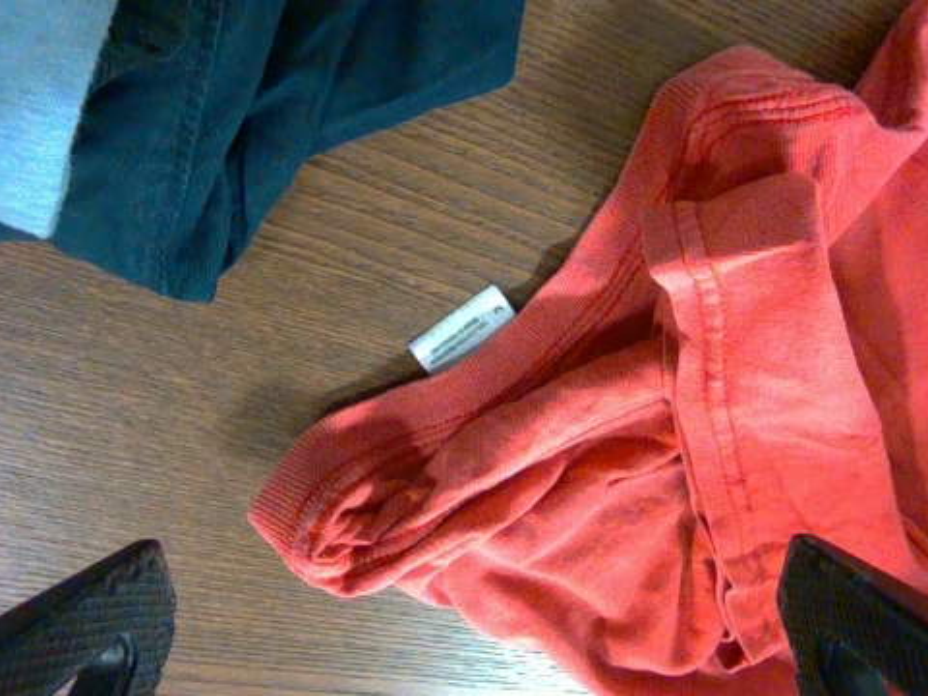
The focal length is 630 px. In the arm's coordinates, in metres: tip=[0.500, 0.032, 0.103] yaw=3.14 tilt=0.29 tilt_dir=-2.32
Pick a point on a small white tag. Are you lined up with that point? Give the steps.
Small white tag: pixel (472, 321)
Going straight down, the gripper lands at: (414, 376)
Offset right in the image ≈ 0.019 m
Offset up in the image ≈ 0.017 m
Image right, in the arm's axes = (cos(yaw), sin(yaw)) = (cos(3.14), sin(3.14)) = (-1.000, 0.002)
Image up, in the arm's axes = (-sin(yaw), cos(yaw)) = (-0.002, -1.000)
Move = offset right × image right + offset up × image up = 0.019 × (-1.000, 0.002) + 0.017 × (-0.002, -1.000) = (-0.019, -0.017) m
New position = tip + move = (0.500, 0.032) + (-0.019, -0.017) = (0.481, 0.015) m
Distance to move = √((-0.019)² + (-0.017)²) = 0.025 m
Lined up (within 0.02 m)? 0.025 ≥ 0.02, so no
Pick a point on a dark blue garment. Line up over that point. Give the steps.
Dark blue garment: pixel (240, 84)
Going straight down, the gripper lands at: (414, 376)
Offset right in the image ≈ -0.039 m
Offset up in the image ≈ 0.080 m
Image right, in the arm's axes = (cos(yaw), sin(yaw)) = (cos(3.14), sin(3.14)) = (-1.000, 0.002)
Image up, in the arm's axes = (-sin(yaw), cos(yaw)) = (-0.002, -1.000)
Move = offset right × image right + offset up × image up = -0.039 × (-1.000, 0.002) + 0.080 × (-0.002, -1.000) = (0.039, -0.080) m
New position = tip + move = (0.500, 0.032) + (0.039, -0.080) = (0.539, -0.048) m
Distance to move = √(0.039² + (-0.080)²) = 0.089 m
Lined up before the move (within 0.02 m)? 0.089 ≥ 0.02, so no
